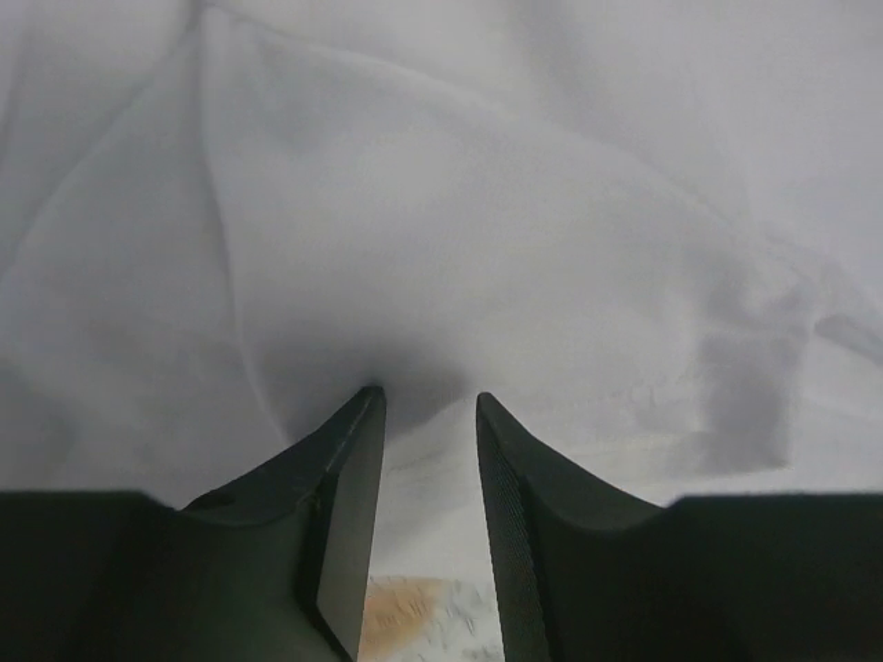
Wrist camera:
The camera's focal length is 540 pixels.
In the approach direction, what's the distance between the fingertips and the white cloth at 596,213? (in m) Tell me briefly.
The approach-axis offset between the TCP and the white cloth at 596,213 is 0.042 metres.

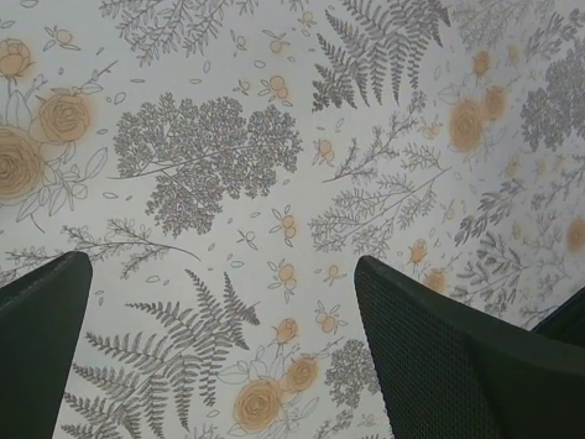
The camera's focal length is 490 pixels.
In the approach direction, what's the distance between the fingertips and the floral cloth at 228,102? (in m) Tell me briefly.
The approach-axis offset between the TCP and the floral cloth at 228,102 is 0.170 metres.

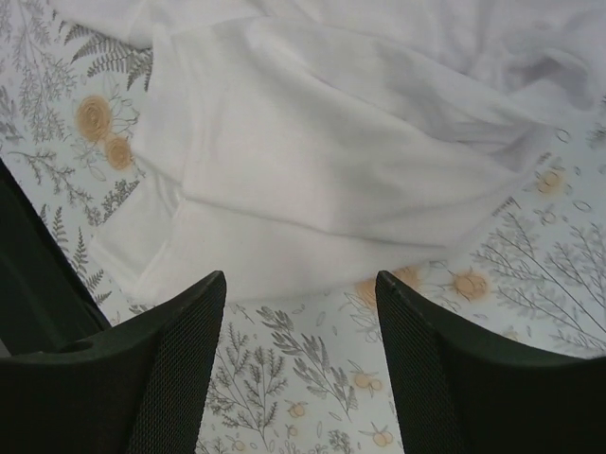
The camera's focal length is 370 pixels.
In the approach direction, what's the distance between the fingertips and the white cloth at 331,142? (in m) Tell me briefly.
The approach-axis offset between the TCP and the white cloth at 331,142 is 0.140 metres.

